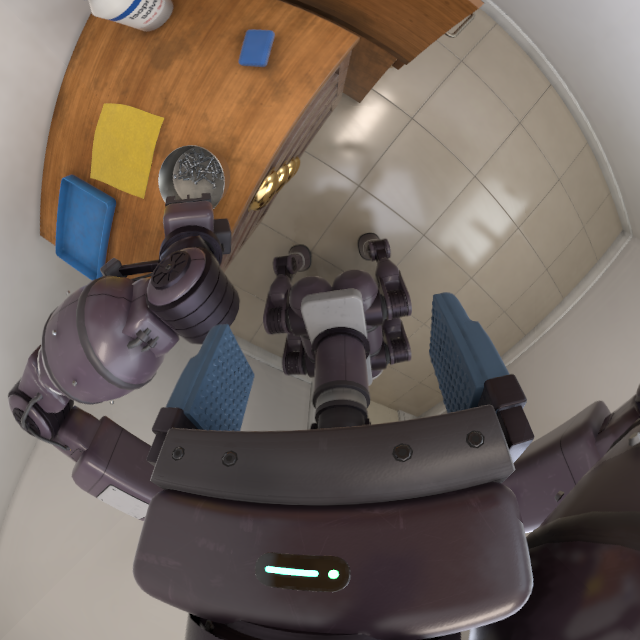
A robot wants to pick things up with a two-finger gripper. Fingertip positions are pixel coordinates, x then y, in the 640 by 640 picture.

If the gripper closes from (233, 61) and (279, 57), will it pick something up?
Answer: Yes

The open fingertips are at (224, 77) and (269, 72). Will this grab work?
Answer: No

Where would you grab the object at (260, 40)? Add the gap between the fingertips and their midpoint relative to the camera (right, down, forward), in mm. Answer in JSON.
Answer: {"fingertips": [[237, 48], [279, 51]], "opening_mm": 62, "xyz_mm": [-85, -372, 239]}

